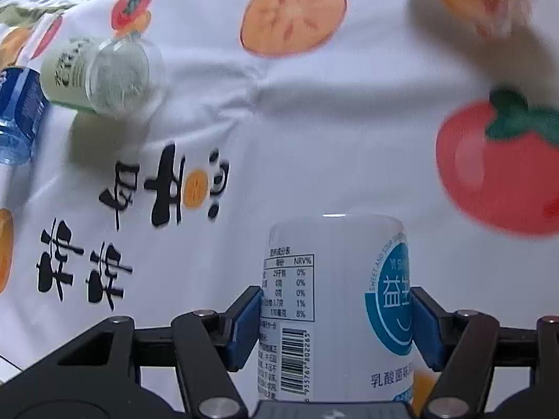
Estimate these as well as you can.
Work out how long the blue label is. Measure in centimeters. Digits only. 2.8
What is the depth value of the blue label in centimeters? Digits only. 11.5
